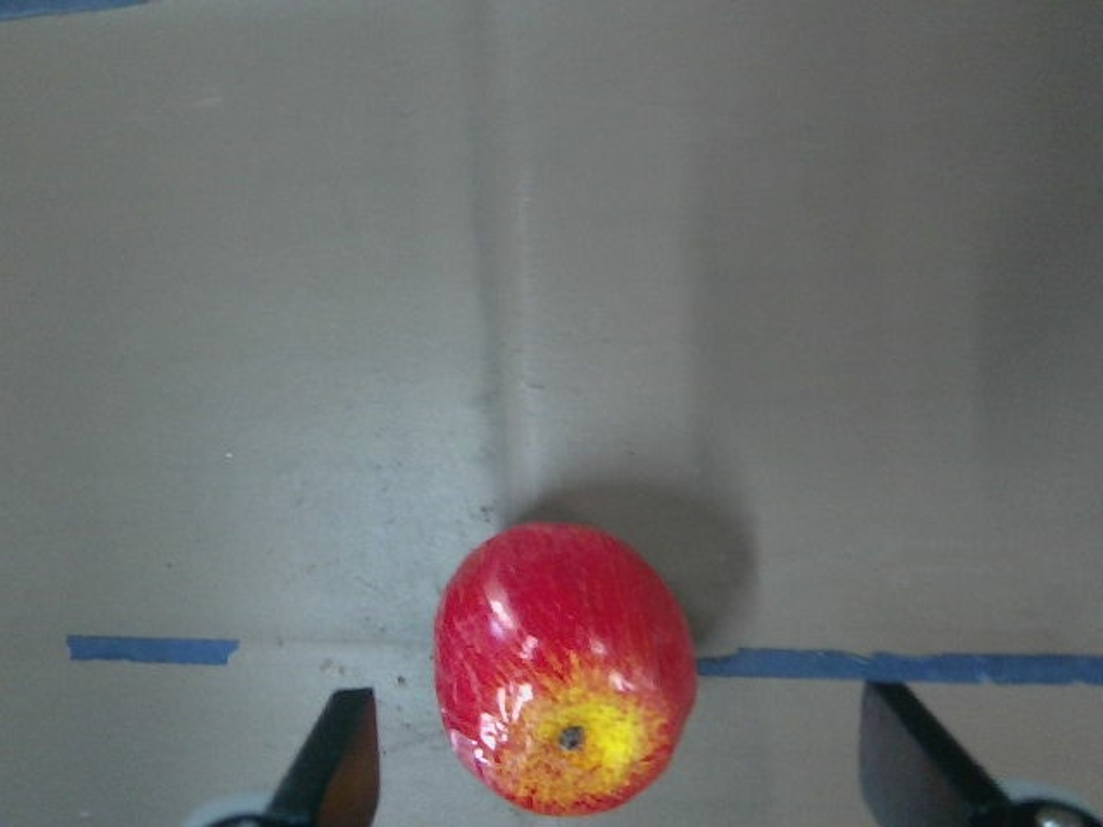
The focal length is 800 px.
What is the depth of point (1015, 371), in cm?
24.2
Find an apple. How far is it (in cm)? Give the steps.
Position in the image: (564, 646)
Opposite edges: (436, 669), (693, 669)
Size in the image = 693 − 436 = 257 px
True size ≈ 7.1 cm
Distance from the camera = focal length × true size ÷ size in the image = 800 × 7.1 ÷ 257 = 22.1 cm
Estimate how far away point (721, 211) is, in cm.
24.9
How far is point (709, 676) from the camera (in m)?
0.270
